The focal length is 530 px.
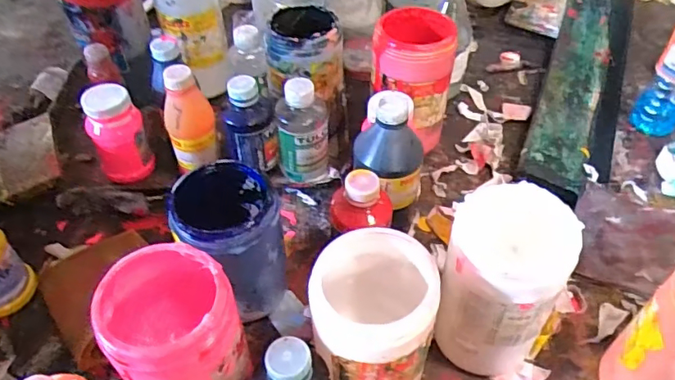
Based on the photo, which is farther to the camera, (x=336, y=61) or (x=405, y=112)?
(x=336, y=61)

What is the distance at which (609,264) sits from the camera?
1.870ft

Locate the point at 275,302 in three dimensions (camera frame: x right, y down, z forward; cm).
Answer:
(-6.2, 11.3, 53.8)

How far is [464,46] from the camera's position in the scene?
730 mm

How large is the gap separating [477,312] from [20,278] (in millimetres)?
445

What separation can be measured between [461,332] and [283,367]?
0.175m

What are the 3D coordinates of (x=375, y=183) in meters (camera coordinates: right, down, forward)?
(0.035, -0.006, 0.495)

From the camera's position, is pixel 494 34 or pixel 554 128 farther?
pixel 494 34

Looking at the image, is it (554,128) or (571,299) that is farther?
(554,128)

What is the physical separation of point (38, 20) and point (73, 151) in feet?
1.434

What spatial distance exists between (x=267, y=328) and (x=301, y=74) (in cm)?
29.3

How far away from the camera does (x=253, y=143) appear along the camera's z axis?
2.045 ft

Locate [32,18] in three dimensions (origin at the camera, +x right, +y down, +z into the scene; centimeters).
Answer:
(-57.2, -32.2, 100.1)

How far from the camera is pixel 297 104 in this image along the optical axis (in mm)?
599

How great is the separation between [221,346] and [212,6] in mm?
488

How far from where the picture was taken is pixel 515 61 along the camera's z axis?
2.773ft

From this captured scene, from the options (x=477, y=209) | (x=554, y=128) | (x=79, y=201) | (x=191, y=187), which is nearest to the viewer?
(x=477, y=209)

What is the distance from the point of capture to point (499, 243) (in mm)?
408

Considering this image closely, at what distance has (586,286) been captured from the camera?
559mm

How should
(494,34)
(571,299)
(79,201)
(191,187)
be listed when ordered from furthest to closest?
1. (494,34)
2. (79,201)
3. (571,299)
4. (191,187)

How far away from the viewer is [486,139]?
2.327 feet

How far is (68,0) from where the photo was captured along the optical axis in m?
0.667

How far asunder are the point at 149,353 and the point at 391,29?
456 mm
